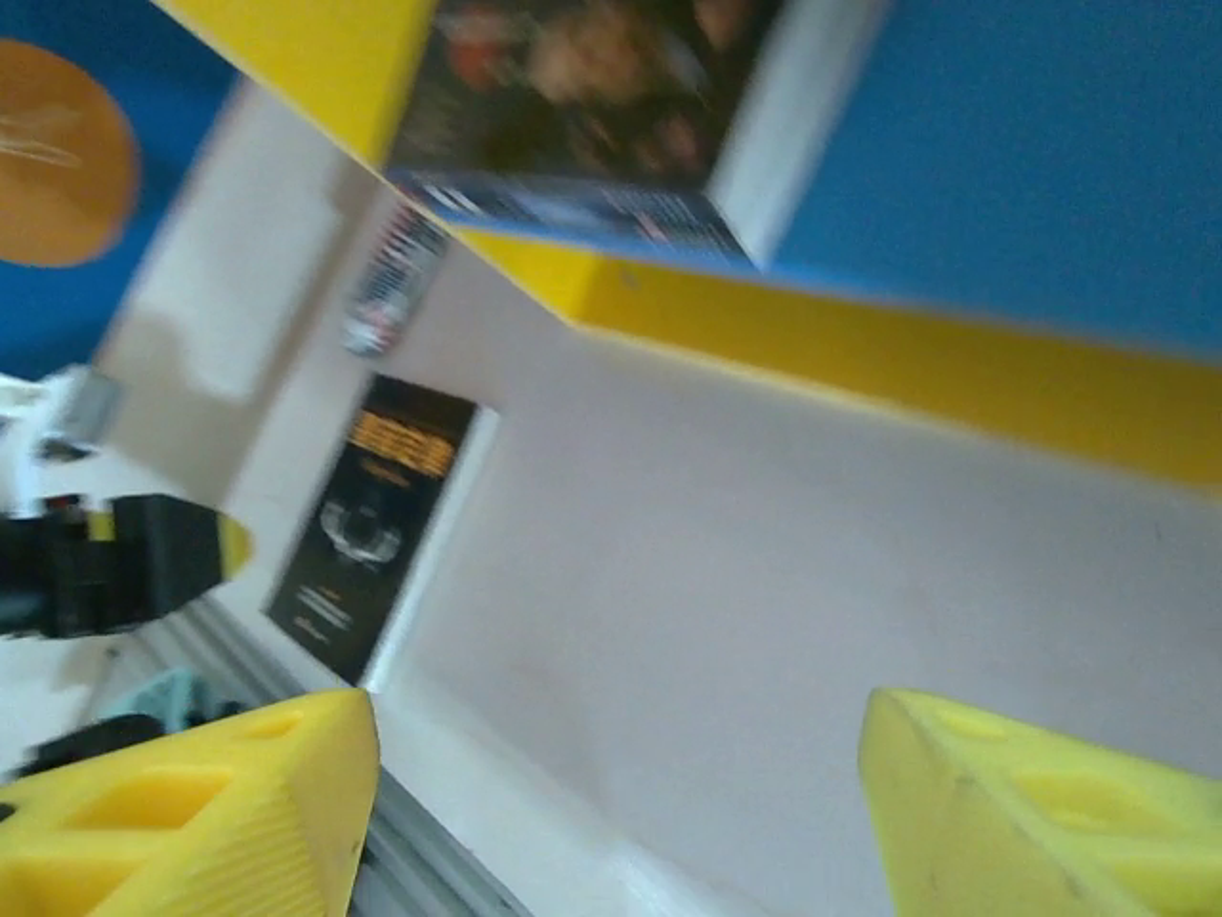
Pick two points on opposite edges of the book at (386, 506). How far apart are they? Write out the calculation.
Physical span ≈ 20.7 cm
Edges: (321, 660), (436, 392)
Apparent span = √((436 - 321)² + (660 - 392)²) = 292 px
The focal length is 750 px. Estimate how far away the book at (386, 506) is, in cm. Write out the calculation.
Distance = focal length · physical span / apparent span = 750 · 20.7 / 292 = 53.2 cm
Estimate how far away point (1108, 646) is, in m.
0.295
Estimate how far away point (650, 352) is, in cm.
47.1
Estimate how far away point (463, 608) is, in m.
0.488
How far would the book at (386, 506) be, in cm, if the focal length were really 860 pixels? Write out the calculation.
Distance = focal length · physical span / apparent span = 860 · 20.7 / 292 = 61.0 cm
